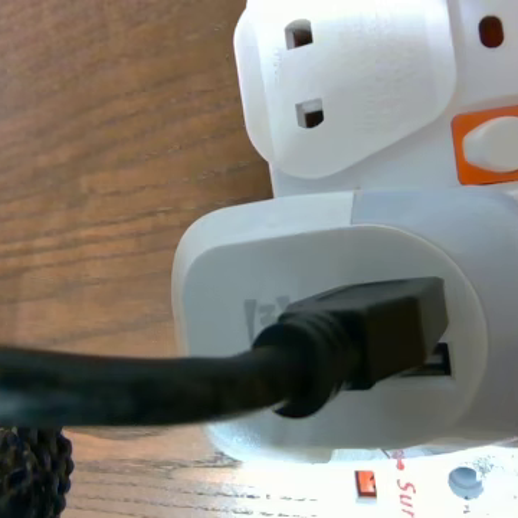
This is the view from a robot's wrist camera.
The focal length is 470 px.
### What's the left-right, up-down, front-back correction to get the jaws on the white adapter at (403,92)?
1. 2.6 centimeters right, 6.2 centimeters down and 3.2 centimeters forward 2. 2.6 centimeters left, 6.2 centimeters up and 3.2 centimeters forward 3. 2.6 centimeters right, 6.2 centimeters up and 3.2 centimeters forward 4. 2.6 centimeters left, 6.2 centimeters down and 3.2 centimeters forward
3. 2.6 centimeters right, 6.2 centimeters up and 3.2 centimeters forward

